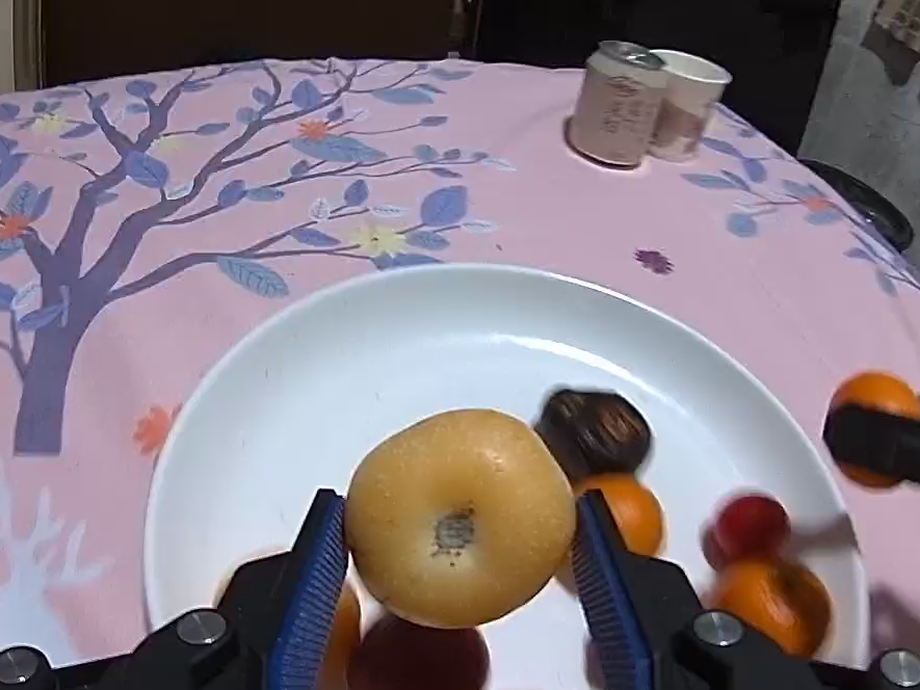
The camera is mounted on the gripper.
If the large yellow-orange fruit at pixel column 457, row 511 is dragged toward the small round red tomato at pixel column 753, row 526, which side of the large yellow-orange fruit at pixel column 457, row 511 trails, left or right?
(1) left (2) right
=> (1)
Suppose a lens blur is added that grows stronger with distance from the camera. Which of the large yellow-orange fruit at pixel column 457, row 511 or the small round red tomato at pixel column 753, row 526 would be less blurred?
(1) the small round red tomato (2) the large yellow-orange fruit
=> (2)
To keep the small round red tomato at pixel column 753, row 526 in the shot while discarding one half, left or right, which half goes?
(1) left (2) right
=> (1)
